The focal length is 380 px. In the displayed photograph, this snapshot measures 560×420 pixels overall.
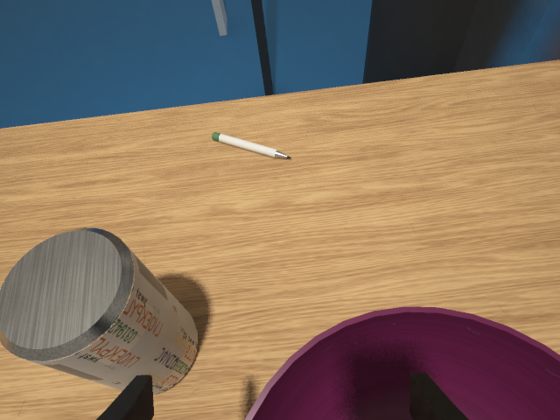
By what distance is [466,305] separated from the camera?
0.897ft

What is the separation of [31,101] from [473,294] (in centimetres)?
230.3

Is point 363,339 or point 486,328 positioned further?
point 363,339

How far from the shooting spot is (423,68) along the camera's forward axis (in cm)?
163.8

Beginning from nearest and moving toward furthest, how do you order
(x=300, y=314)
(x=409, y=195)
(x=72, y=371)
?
(x=72, y=371), (x=300, y=314), (x=409, y=195)

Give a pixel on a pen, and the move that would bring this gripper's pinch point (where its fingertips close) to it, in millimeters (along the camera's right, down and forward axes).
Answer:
(248, 145), offset (-31, -124, 243)

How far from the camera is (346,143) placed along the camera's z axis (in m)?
0.369

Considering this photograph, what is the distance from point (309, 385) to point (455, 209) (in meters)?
0.195

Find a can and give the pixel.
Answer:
(95, 312)

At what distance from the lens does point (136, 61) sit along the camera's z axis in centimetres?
207.3

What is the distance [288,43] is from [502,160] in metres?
1.912

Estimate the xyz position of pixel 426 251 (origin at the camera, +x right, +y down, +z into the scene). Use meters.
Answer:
(0.117, 0.033, 0.299)

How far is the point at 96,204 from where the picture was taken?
0.354m

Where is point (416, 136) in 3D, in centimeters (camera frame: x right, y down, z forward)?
(13.3, -7.2, 36.5)

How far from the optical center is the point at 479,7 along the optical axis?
48.09 inches

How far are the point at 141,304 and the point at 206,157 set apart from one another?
0.700 ft

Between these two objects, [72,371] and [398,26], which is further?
[398,26]

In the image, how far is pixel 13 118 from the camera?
190.0 cm

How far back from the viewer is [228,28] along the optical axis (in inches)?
85.41
